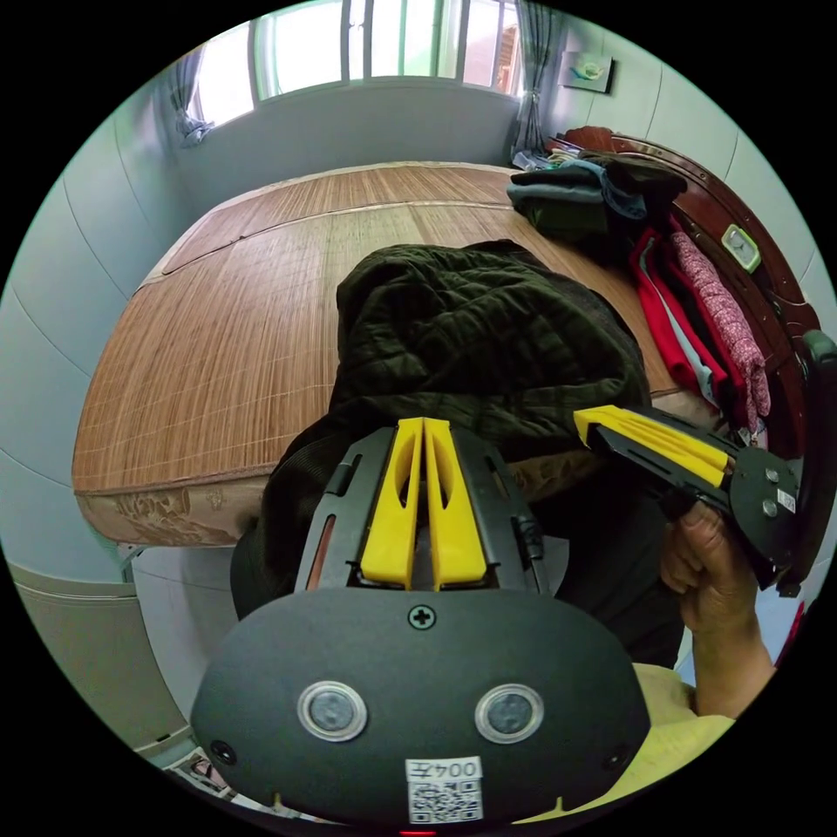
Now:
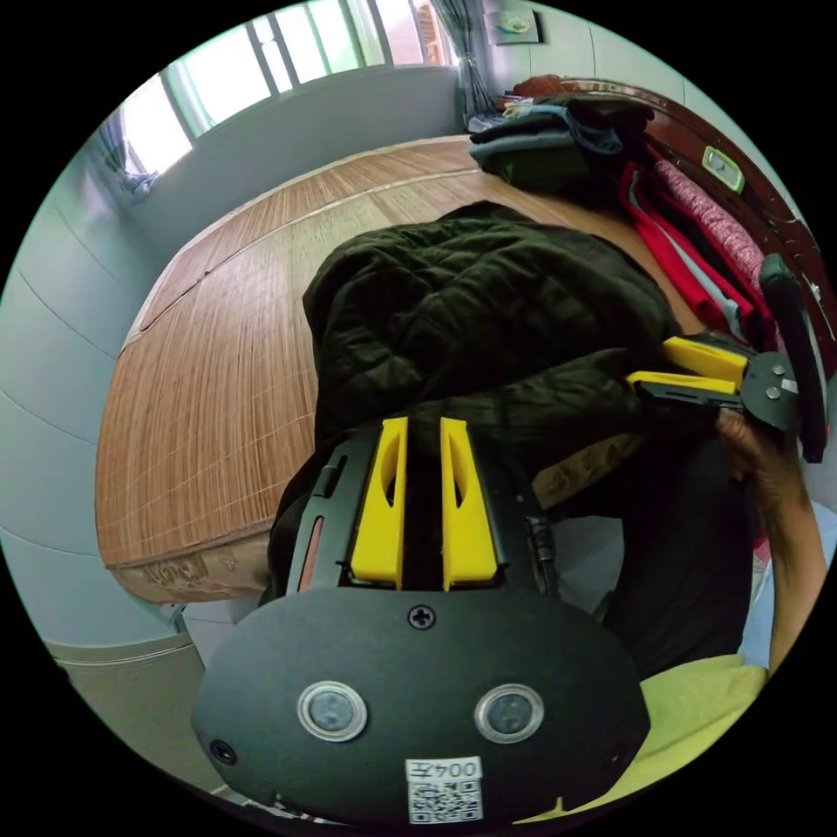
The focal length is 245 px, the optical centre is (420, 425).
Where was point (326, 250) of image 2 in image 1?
[362, 249]
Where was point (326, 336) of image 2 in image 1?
[357, 325]
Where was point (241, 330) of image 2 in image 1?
[270, 300]
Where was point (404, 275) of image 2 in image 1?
[429, 292]
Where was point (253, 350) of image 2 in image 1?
[280, 320]
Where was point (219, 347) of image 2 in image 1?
[246, 309]
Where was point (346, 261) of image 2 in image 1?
[384, 268]
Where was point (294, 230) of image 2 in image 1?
[334, 221]
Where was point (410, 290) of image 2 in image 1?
[431, 306]
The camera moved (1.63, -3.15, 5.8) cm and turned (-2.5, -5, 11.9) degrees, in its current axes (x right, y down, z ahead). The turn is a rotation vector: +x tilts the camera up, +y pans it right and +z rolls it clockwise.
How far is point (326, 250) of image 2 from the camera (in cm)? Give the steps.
In image 1: (362, 249)
Lens distortion: too large to triangulate
Depth by eye ≈ 39.7 cm
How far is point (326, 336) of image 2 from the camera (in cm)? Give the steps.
In image 1: (357, 325)
Lens distortion: small
Without the rotation = (357, 325) rotated by (2.5, 5, -11.9) degrees = (358, 328)
Disparity in x = 358 − 326 = 32 px
Pixels from centre = 358 − 420 = -62 px
Depth = (focal length × move right − pixels from centre × move ahead) ÷ disparity = (245 × 1.63 − (-62) × 5.8) ÷ 32 = (399.35 − (-359.6)) ÷ 32 = 758.95 ÷ 32 = 23.7 cm
